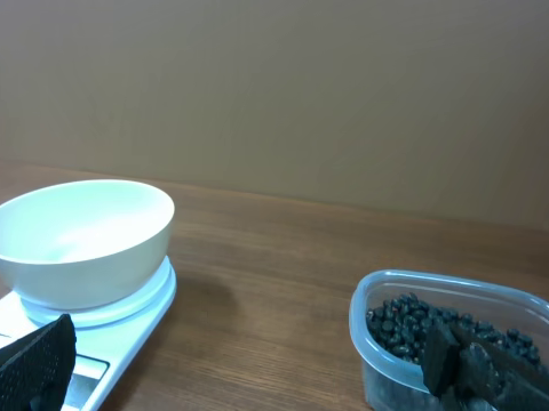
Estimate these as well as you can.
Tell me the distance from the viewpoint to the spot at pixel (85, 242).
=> 39.7 cm.
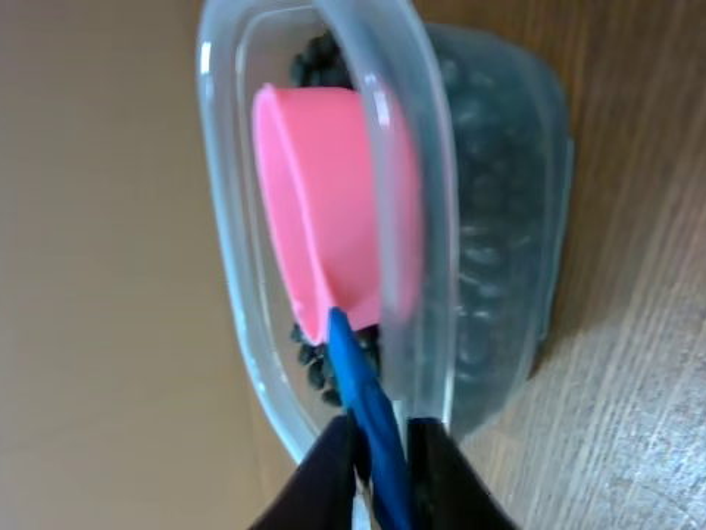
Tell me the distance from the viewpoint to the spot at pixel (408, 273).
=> 8.9 cm.
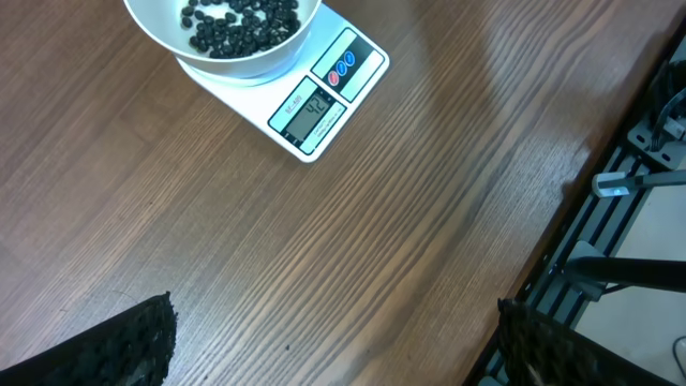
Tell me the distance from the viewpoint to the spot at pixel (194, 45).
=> 33.3 cm.
